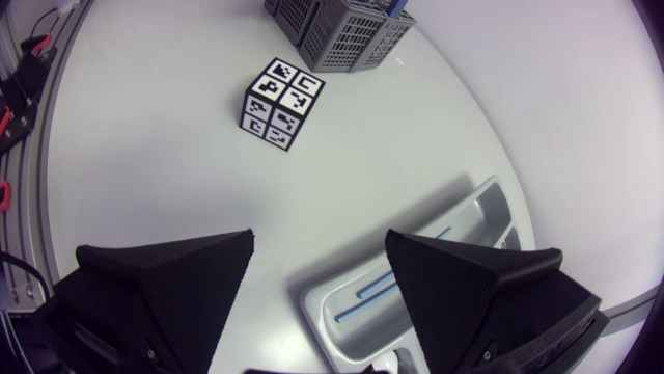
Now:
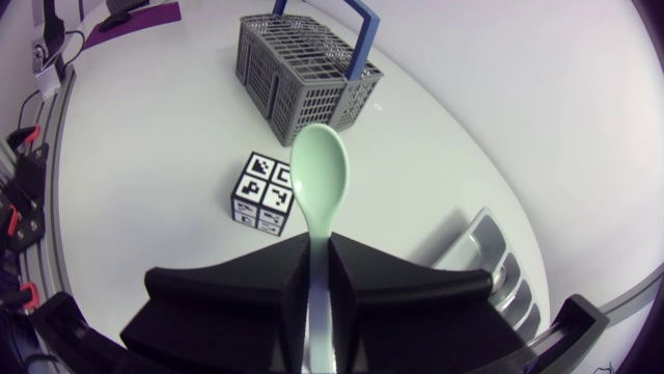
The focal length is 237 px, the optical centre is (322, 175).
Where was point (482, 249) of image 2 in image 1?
[486, 218]
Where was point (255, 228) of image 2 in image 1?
[263, 138]
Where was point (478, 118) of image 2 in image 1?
[495, 99]
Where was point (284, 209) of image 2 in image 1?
[302, 112]
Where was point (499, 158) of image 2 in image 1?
[509, 142]
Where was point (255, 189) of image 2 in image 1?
[274, 89]
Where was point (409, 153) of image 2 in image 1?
[425, 108]
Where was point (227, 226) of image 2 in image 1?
[232, 134]
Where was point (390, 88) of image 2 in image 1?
[413, 50]
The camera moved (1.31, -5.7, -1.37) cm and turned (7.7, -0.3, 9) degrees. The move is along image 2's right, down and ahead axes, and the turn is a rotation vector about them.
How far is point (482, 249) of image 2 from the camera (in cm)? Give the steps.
In image 1: (486, 218)
Lens distortion: too large to triangulate
Depth by eye ≈ 33.9 cm
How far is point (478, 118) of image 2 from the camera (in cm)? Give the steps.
In image 1: (495, 99)
Lens distortion: too large to triangulate
Depth by eye ≈ 54.9 cm
